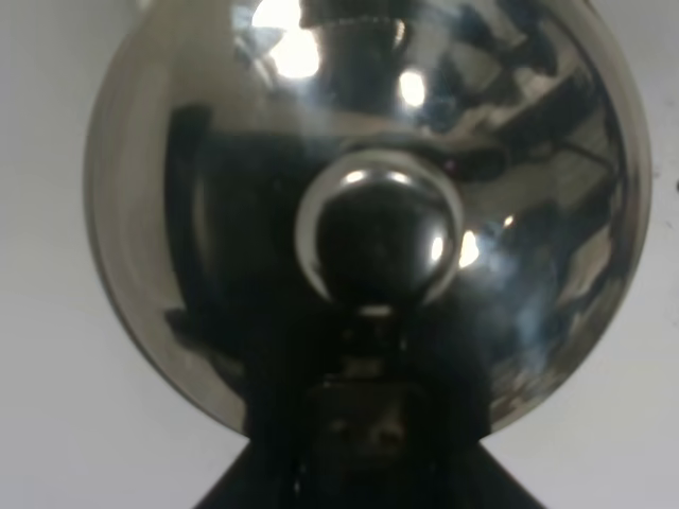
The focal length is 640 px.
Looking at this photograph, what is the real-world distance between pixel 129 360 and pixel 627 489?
0.801ft

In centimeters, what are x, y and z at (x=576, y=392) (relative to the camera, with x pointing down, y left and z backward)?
(6.3, -10.6, -28.9)

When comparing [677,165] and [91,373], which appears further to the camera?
[91,373]

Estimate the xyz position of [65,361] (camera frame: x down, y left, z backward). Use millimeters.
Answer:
(49, 123, -295)

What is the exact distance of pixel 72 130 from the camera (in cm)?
27.8

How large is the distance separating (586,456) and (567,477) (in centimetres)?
2.4

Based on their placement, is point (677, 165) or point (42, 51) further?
point (42, 51)

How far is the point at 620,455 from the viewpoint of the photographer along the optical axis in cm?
30.0

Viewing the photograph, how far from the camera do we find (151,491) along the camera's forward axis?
12.46 inches

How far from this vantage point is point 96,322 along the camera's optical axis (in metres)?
0.295

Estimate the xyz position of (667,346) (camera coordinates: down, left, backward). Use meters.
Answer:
(0.036, -0.126, -0.249)

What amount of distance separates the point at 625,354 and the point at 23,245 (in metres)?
0.250

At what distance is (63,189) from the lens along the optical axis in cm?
27.9

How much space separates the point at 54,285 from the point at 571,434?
24.6 cm

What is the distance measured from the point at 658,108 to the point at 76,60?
0.734ft

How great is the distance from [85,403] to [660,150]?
0.260 metres

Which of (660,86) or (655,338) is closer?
(660,86)

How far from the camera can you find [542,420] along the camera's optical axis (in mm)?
312

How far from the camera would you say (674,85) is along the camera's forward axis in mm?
191

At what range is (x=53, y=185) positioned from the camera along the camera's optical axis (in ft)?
0.909

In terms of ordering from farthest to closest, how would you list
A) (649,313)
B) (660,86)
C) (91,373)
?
(91,373) > (649,313) > (660,86)

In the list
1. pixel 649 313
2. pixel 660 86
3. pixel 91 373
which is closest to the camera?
pixel 660 86

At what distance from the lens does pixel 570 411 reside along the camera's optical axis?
299 mm
